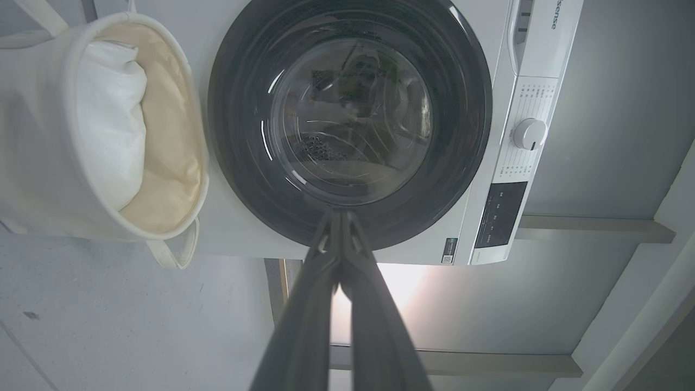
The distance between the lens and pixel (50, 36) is 9in.
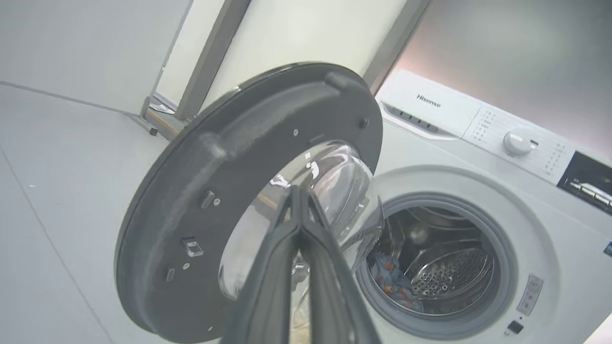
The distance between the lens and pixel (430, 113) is 20in.
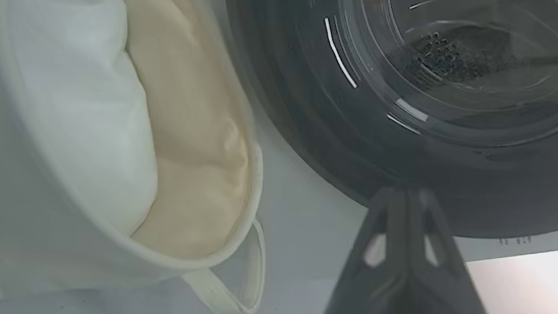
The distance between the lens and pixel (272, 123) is 23in.
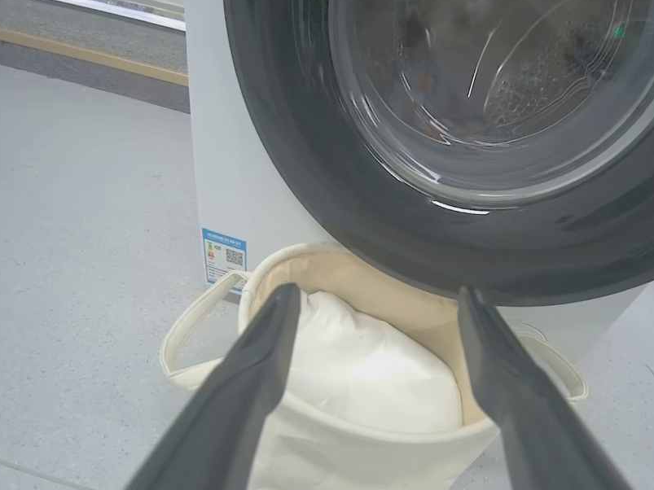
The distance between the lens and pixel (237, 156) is 20in.
